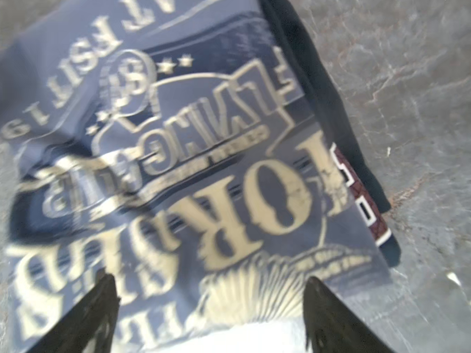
Prompt: Robot self-check: advance 200 millimetres in gripper direction; still short of the cloth @ (x=138, y=151)? Yes or no?
Response: No.

Prompt: how much do i slide the jaws over and up or down so they're lined up on the cloth @ (x=138, y=151)
In mm, please.
Response: Left: 47 millimetres / up: 19 millimetres.

